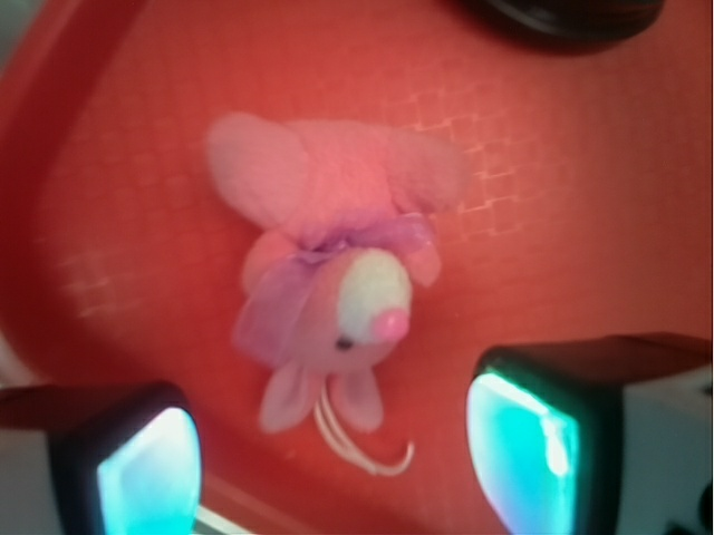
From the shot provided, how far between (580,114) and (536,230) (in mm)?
37

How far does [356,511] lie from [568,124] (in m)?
0.136

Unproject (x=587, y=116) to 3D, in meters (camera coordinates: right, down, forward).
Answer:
(0.073, -0.046, 0.103)

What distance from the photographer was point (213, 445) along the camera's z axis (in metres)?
0.107

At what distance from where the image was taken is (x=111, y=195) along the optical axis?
9.9cm

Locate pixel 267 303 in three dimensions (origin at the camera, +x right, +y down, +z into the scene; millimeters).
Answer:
(-14, 6, 74)

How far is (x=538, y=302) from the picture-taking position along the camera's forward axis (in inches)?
4.34

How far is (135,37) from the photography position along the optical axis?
9.4 centimetres

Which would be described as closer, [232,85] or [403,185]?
[403,185]

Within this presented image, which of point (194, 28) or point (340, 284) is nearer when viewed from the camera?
point (340, 284)

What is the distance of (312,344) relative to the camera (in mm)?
75

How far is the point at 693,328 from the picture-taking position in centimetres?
11.5

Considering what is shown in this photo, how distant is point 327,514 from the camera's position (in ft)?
0.366

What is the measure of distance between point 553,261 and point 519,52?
61 millimetres

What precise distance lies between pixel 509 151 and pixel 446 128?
19mm

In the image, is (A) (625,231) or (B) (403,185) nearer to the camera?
(B) (403,185)

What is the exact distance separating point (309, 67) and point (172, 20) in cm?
3.9

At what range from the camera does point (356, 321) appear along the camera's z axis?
72 mm

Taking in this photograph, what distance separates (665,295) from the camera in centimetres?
11.3

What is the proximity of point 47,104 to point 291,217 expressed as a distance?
0.243 ft

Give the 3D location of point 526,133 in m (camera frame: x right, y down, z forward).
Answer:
(0.054, -0.040, 0.103)
